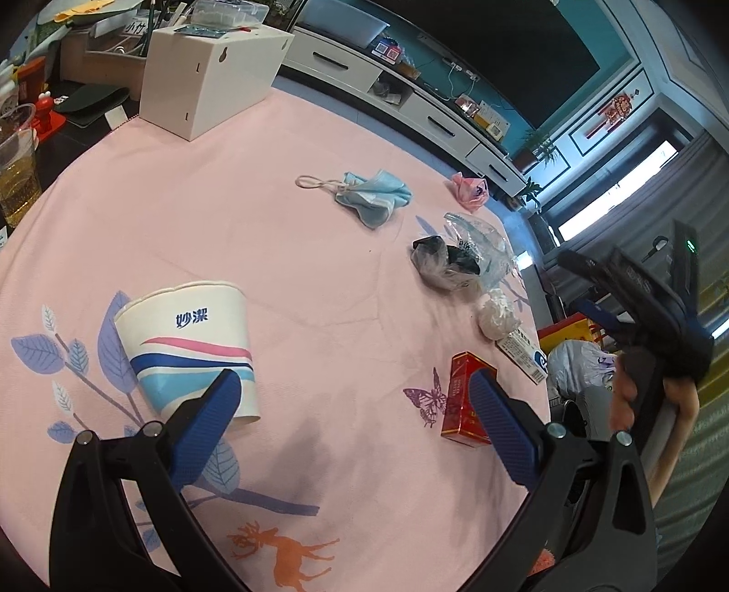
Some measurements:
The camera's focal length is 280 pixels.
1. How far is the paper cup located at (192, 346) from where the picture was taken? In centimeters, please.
13.1
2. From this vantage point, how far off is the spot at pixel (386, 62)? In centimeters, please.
126.6
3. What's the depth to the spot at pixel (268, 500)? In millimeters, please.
140
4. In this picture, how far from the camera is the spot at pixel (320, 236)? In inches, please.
10.6
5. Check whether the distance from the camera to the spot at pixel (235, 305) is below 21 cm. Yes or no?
Yes
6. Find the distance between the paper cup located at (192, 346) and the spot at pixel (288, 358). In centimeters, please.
7.9
